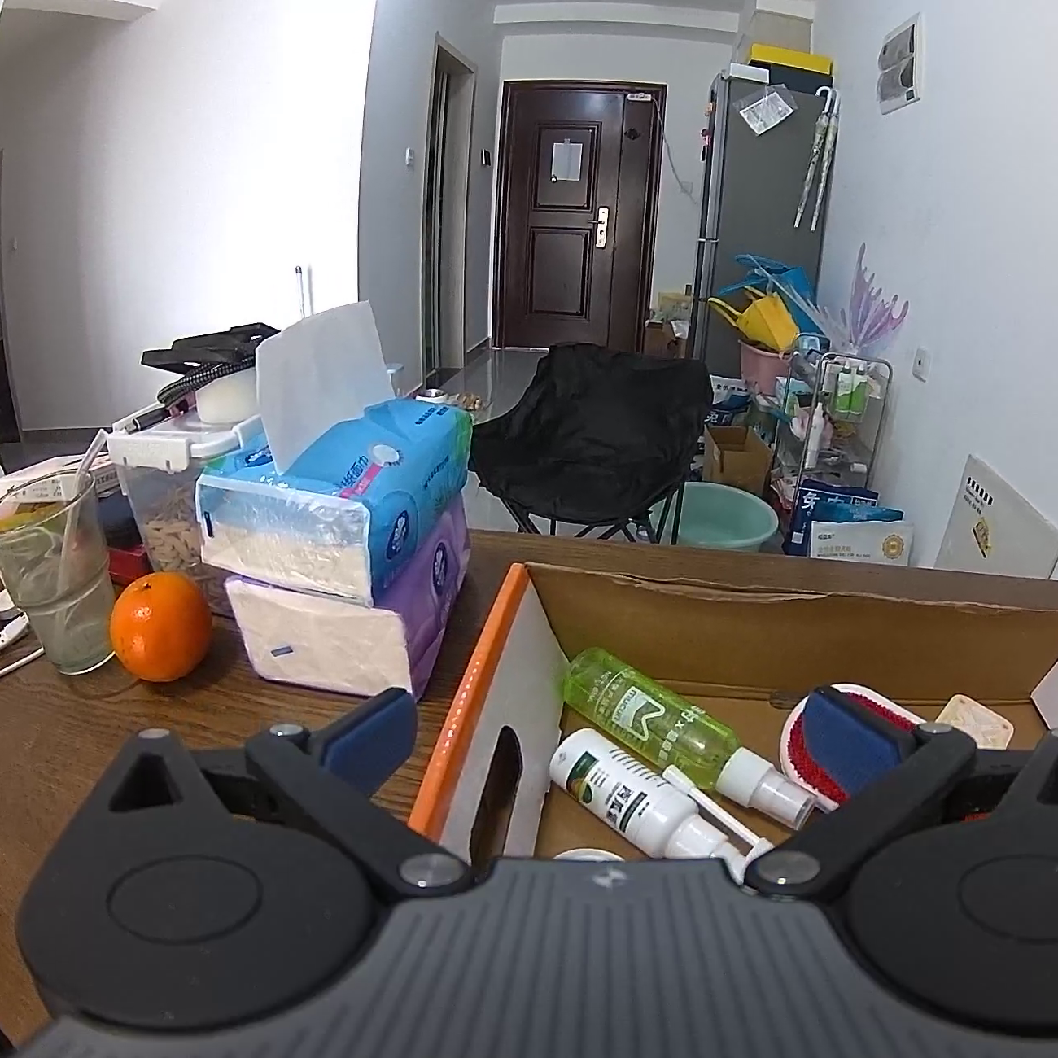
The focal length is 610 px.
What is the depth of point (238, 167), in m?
1.895
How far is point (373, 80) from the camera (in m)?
1.820
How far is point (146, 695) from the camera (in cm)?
26.0
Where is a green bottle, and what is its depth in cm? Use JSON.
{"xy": [608, 692], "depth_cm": 26.8}
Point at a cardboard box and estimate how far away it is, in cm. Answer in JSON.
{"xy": [1047, 670], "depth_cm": 29.2}
